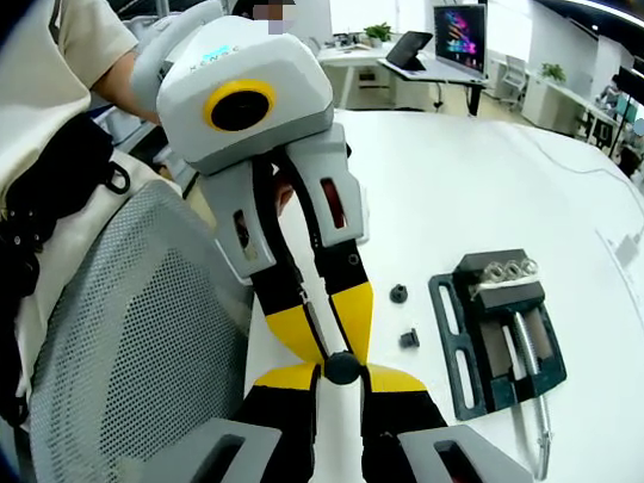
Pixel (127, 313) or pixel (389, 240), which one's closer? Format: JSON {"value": "pixel (127, 313)"}
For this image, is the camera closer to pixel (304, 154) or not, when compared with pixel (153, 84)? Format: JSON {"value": false}
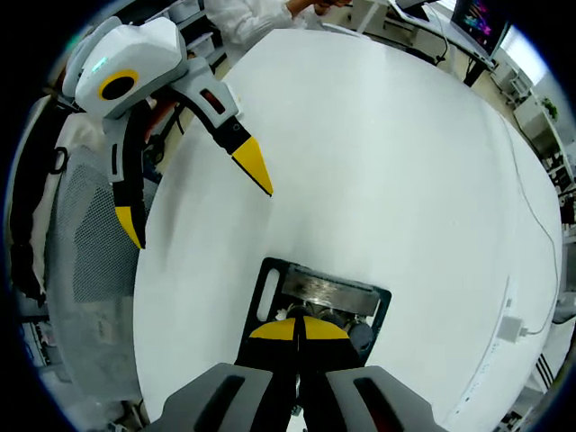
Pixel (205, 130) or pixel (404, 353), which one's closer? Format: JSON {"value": "pixel (404, 353)"}
